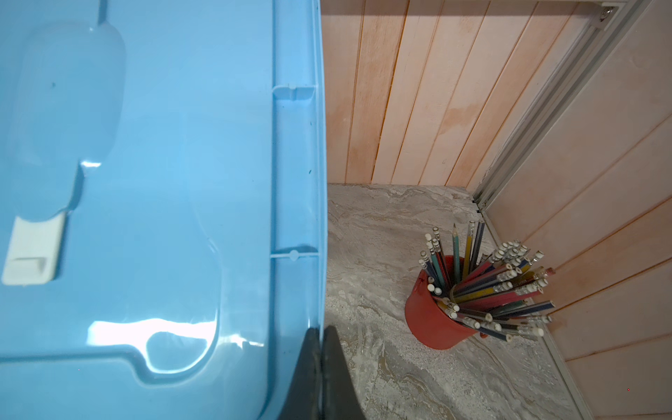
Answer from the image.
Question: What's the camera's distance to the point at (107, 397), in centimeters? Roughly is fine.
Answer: The depth of the point at (107, 397) is 9 cm.

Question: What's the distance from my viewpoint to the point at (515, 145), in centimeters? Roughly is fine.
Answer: The camera is separated from the point at (515, 145) by 48 cm.

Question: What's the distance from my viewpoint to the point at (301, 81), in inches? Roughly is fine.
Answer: The range from the camera to the point at (301, 81) is 5 in.

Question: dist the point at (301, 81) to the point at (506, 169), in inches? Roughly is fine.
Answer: Between the point at (301, 81) and the point at (506, 169), the distance is 23 in.

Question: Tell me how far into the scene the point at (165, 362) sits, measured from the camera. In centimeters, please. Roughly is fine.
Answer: The distance from the camera to the point at (165, 362) is 10 cm.

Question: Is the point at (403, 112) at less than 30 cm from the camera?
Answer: No

